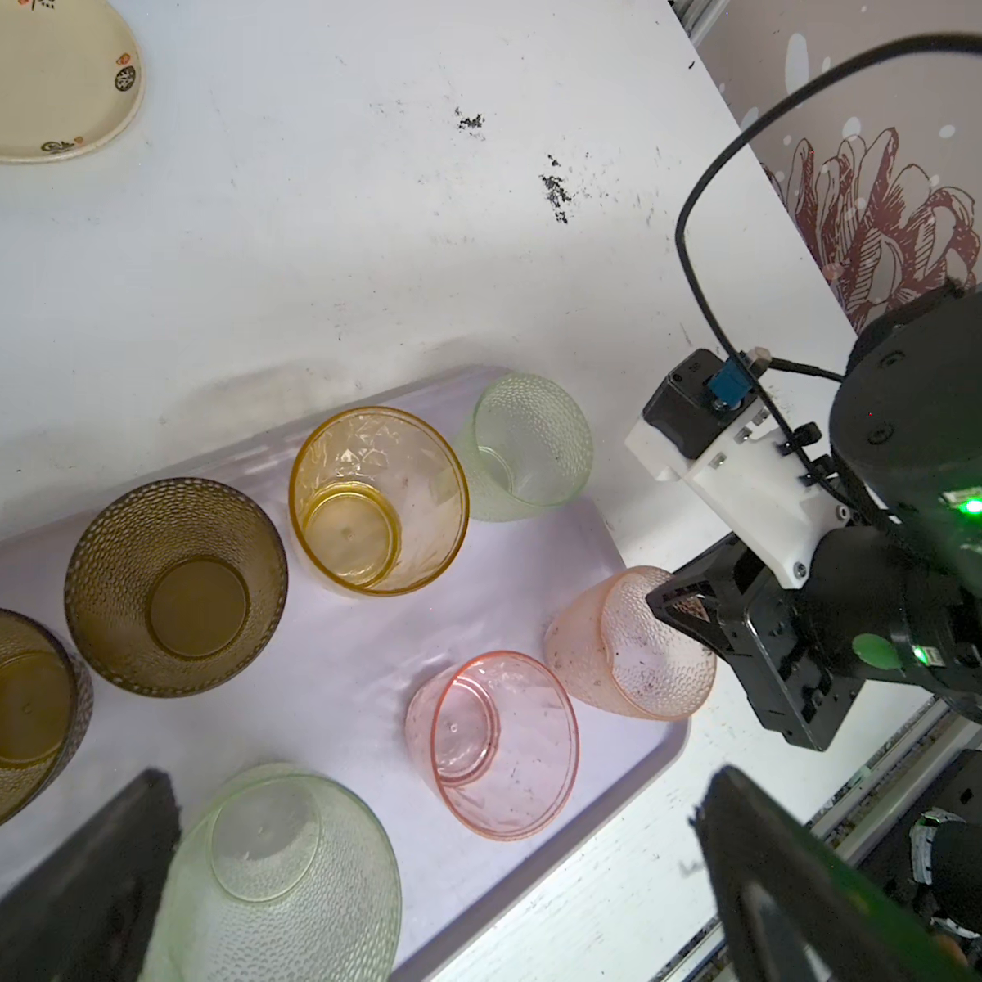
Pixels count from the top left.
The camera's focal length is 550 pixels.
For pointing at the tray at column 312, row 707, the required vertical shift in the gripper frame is down.
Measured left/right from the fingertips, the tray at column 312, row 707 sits 6.7 cm to the left.
